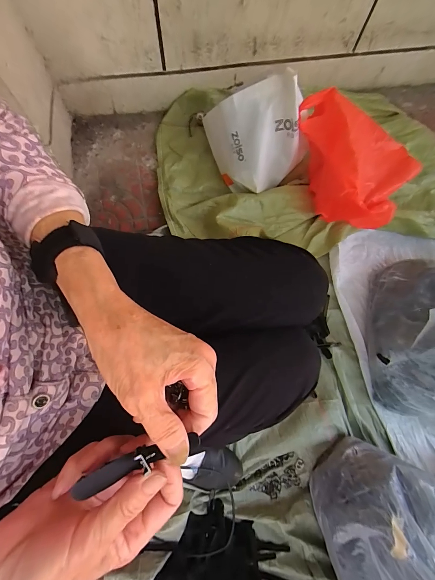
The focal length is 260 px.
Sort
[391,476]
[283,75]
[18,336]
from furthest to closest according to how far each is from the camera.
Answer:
[283,75]
[391,476]
[18,336]

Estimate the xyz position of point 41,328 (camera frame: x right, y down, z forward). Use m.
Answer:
(-0.162, 0.035, 0.243)

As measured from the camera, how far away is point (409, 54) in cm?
85.5

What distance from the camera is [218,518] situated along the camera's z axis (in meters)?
0.565

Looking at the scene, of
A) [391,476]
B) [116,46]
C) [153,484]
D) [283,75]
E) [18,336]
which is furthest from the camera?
[116,46]

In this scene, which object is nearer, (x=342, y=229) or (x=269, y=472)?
(x=269, y=472)

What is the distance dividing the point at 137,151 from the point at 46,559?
903 millimetres

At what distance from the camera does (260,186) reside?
2.399 feet

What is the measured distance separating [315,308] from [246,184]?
534mm

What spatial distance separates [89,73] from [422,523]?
1.231 metres

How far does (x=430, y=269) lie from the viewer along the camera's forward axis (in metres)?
0.649

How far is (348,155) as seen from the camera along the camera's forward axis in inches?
25.18

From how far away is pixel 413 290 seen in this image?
0.649 metres

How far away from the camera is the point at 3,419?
7.61 inches

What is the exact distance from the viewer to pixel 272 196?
75.2 centimetres

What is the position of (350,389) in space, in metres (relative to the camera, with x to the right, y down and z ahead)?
(0.327, 0.245, 0.648)

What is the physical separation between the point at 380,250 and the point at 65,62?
0.992 m

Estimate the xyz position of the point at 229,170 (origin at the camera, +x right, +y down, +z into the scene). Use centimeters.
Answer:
(3.5, -34.0, 75.3)

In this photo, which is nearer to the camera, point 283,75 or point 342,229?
point 283,75

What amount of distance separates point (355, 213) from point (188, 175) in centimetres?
48.1

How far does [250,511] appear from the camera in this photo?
57.9 cm

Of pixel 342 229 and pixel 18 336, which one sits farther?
pixel 342 229

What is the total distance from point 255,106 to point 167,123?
0.299 meters
